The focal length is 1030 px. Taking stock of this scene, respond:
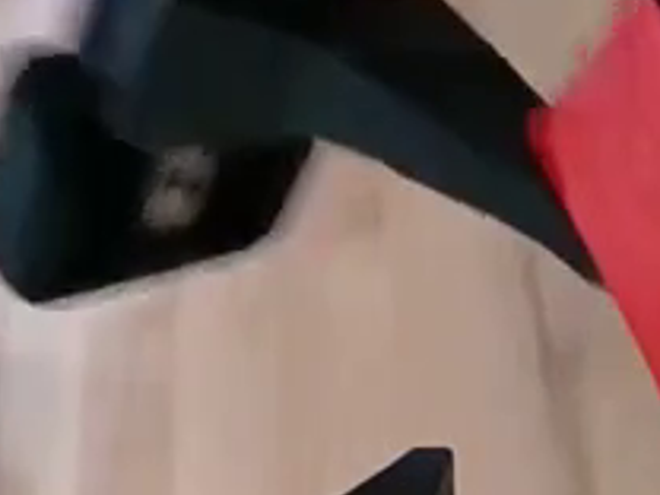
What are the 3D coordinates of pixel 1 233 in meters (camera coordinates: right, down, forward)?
(-0.053, -0.002, 0.192)

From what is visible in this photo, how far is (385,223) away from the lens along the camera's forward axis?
345 millimetres

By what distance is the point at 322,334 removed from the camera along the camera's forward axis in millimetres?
342

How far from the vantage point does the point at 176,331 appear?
393mm

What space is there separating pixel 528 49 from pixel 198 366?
0.515ft

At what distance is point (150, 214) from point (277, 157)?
0.093 feet

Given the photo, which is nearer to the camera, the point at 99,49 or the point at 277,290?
the point at 99,49

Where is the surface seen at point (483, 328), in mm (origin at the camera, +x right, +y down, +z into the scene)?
(45, 23, 299)

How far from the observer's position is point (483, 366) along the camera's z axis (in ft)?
0.962

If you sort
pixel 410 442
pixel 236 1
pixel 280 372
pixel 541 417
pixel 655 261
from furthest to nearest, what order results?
pixel 280 372 > pixel 410 442 > pixel 541 417 > pixel 236 1 > pixel 655 261

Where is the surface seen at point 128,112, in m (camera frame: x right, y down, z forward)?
(-0.029, -0.020, 0.169)

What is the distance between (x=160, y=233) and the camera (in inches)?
8.12

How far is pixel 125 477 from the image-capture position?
377 millimetres

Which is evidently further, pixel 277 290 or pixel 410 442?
pixel 277 290

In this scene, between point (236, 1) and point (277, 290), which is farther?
point (277, 290)

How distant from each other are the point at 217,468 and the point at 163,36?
8.40 inches

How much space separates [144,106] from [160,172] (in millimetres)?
32

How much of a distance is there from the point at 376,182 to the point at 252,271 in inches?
2.21

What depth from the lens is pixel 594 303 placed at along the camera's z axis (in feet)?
0.910

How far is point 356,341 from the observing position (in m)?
0.332

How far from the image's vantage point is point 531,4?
34.6cm

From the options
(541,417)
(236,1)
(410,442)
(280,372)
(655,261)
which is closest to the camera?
(655,261)

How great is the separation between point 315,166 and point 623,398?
0.161 metres
